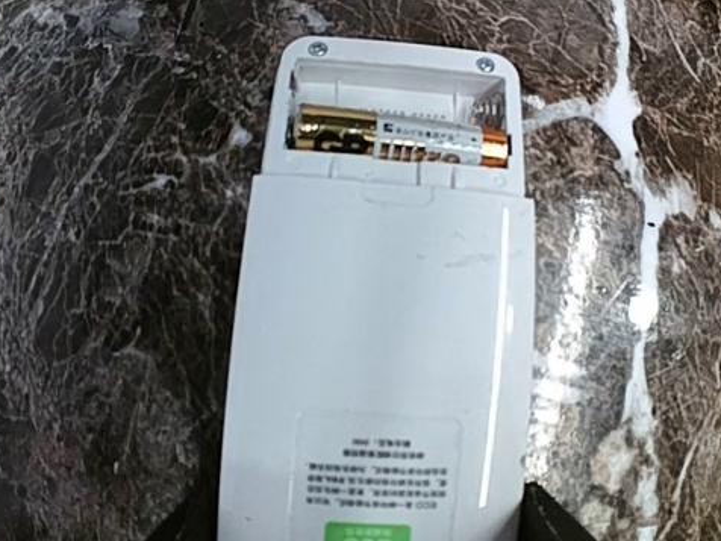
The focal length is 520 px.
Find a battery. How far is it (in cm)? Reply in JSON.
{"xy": [379, 135], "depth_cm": 9.9}
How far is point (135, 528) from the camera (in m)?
0.094
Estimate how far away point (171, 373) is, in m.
0.103
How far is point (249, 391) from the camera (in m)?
0.086
